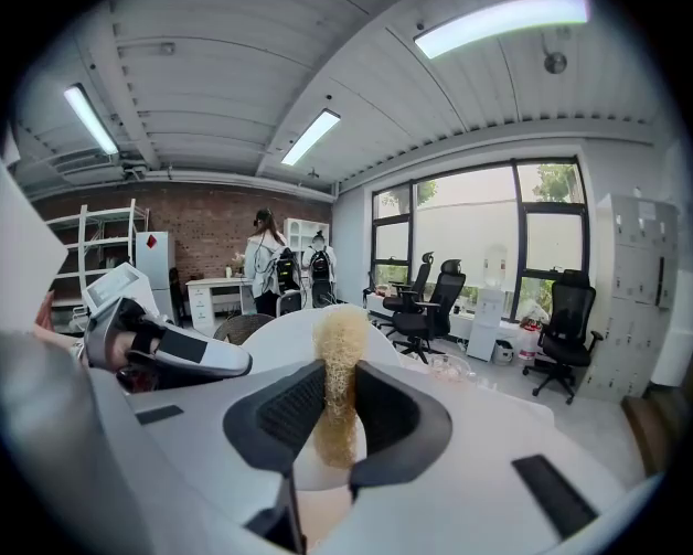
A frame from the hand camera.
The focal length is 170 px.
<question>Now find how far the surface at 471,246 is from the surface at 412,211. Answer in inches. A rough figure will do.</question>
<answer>Just about 46 inches.</answer>
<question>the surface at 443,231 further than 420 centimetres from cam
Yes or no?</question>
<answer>No.</answer>
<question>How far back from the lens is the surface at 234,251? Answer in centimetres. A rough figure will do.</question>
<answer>The depth is 282 centimetres.</answer>
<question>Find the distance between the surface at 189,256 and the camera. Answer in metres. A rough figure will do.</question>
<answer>Estimated at 2.29 metres.</answer>
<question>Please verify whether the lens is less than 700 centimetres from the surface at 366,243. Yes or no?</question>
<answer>Yes.</answer>
